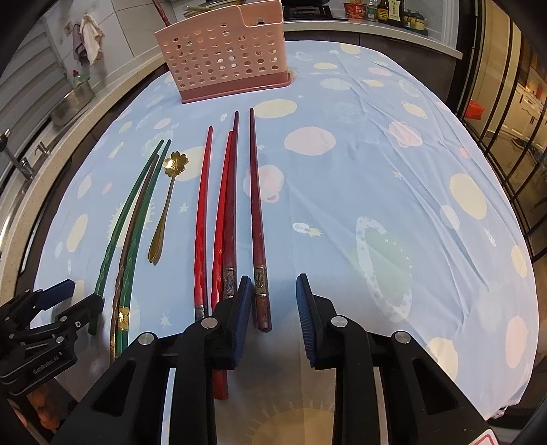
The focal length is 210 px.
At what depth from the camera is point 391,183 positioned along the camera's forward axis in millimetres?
153

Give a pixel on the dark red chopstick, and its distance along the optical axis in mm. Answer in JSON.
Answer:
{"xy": [256, 219], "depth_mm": 152}

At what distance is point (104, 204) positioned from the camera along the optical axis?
0.196 metres

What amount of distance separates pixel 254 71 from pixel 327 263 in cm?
28.4

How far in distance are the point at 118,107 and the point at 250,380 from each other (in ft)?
2.411

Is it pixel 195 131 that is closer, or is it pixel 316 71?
pixel 195 131

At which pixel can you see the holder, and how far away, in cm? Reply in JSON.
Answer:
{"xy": [225, 61], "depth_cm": 22.6}

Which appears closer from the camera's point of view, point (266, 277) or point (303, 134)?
point (266, 277)

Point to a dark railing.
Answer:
(505, 144)

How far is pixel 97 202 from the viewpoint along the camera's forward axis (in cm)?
20.1

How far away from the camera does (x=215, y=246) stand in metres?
0.144

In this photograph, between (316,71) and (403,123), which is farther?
(316,71)

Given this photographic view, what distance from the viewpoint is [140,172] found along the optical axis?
0.208 m

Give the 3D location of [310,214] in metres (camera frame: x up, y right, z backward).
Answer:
(0.011, 0.026, -0.150)

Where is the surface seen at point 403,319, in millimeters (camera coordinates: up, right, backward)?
(-55, 79, -104)

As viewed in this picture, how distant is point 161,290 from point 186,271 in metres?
0.026

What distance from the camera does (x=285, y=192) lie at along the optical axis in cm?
16.2

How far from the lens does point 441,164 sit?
158 mm

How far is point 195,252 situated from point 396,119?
0.843ft

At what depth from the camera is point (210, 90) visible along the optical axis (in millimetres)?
271
